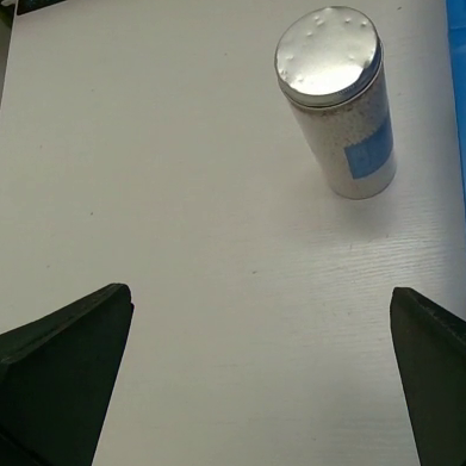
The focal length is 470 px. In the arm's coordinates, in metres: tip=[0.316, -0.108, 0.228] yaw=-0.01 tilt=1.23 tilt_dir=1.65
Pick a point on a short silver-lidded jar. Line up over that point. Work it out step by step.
Short silver-lidded jar: at (329, 57)
Where the gripper would land: (342, 359)
Offset right in the image ≈ 0.019 m, ignoring height (the point only appears left of the landing spot because of the viewpoint)
Offset up in the image ≈ 0.143 m
Image right, in the arm's axes = (cos(yaw), sin(yaw)) = (cos(-0.01), sin(-0.01)) = (1.000, -0.010)
Image up, in the arm's axes = (-sin(yaw), cos(yaw)) = (0.010, 1.000)
Move = offset right × image right + offset up × image up = 0.019 × (1.000, -0.010) + 0.143 × (0.010, 1.000) = (0.020, 0.143) m
Target = tip + move = (0.316, -0.108) + (0.020, 0.143) = (0.336, 0.035) m
Distance to move = √(0.020² + 0.143²) = 0.144 m
Lined up before the move (within 0.02 m)? 0.144 ≥ 0.02, so no
